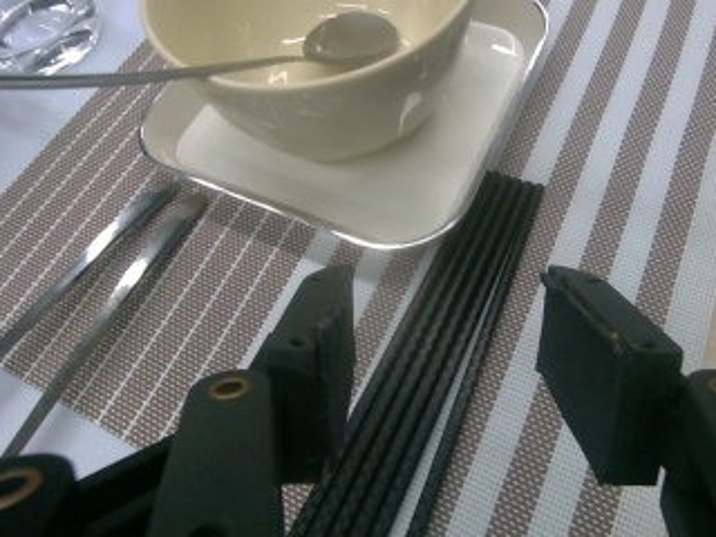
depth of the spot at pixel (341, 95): 5.9 inches
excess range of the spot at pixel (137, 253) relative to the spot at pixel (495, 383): 2.0 inches
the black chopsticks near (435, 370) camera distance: 6.6 inches
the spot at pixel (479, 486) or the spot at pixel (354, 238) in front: the spot at pixel (479, 486)
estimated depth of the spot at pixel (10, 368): 8.0 inches
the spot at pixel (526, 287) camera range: 7.1 inches
